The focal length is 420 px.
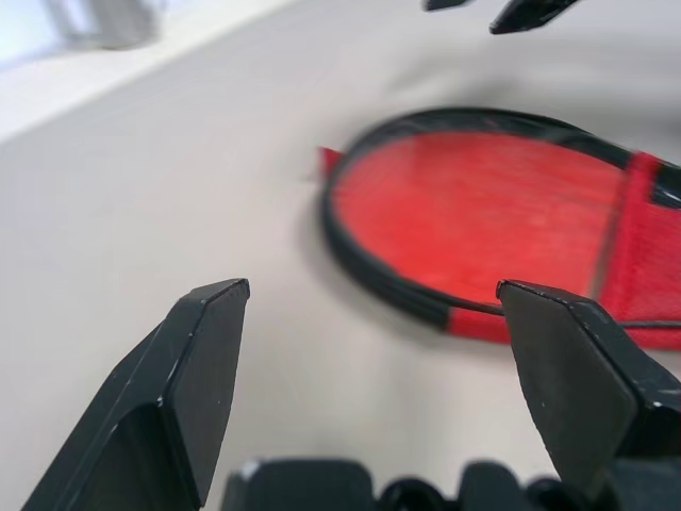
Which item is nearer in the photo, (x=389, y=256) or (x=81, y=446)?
(x=81, y=446)

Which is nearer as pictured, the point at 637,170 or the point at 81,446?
the point at 81,446

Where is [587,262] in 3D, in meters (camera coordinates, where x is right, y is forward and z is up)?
(0.124, 0.208, -0.003)

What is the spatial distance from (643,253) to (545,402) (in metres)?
0.168

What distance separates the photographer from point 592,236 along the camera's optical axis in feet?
0.721

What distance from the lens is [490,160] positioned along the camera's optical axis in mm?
270

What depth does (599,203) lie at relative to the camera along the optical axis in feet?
0.773

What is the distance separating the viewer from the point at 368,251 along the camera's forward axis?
210mm

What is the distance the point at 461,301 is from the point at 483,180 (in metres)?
0.107

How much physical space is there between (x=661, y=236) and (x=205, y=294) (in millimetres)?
231

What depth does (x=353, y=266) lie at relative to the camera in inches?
8.36

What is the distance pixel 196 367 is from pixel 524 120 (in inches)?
11.55

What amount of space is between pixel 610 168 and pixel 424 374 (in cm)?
18.5

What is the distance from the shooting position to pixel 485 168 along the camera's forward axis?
10.42 inches

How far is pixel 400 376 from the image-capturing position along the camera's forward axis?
17.3cm

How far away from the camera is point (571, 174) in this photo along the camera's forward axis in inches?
10.04

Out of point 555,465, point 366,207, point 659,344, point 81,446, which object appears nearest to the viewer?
point 81,446

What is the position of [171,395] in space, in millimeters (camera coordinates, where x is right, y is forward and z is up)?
(-24, 60, -20)

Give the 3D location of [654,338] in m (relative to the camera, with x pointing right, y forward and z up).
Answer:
(0.131, 0.172, -0.034)

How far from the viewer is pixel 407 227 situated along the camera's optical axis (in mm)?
228

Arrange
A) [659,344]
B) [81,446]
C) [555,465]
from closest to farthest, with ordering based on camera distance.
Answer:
[81,446], [555,465], [659,344]

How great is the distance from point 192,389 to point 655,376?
7.1 centimetres

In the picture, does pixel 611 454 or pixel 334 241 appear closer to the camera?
pixel 611 454
